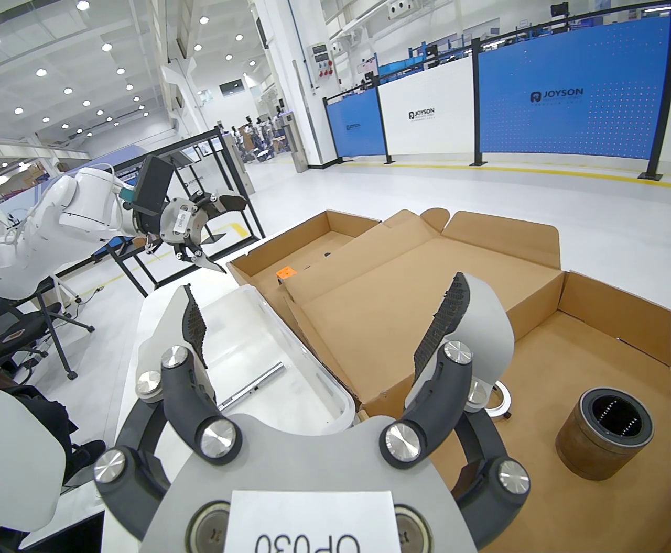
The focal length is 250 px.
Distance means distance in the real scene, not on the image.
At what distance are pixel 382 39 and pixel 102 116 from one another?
218.48 inches

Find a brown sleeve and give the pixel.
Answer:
(605, 439)

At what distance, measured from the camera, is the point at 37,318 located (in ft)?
5.375

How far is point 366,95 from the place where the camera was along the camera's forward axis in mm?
3296

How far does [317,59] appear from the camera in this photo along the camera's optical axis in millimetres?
3811

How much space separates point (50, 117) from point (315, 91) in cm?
516.5

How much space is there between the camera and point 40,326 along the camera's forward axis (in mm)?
1600

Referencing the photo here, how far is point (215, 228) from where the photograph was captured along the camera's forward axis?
311.0 cm

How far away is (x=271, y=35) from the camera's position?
3.736 meters

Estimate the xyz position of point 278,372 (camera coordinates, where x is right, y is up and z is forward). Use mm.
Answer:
(-69, -152, 390)

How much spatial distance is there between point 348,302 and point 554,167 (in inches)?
109.58

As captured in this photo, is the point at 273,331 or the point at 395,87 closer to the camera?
the point at 273,331

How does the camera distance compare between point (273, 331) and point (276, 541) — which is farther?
point (273, 331)

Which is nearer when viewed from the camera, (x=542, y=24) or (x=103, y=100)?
(x=542, y=24)

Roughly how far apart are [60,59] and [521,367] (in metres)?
6.334

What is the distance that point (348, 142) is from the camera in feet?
13.048

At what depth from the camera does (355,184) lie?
3180mm

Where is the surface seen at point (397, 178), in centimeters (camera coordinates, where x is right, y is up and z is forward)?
(86.7, 109.9, 291.6)
